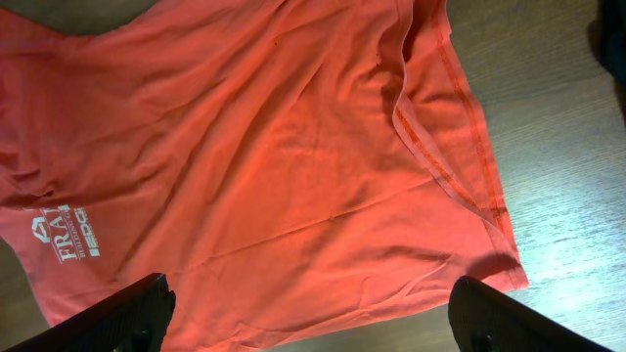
Input: How deep is the cloth near (x=246, y=153) relative to the fingertips, in the gripper's pointing direction? Measure in centimetres.
Output: 27.1cm forward.
Input: Relative to my fingertips, how far to the side is the cloth near (x=246, y=153)? Measure in centimetres.
Output: Looks like 7.4cm left.
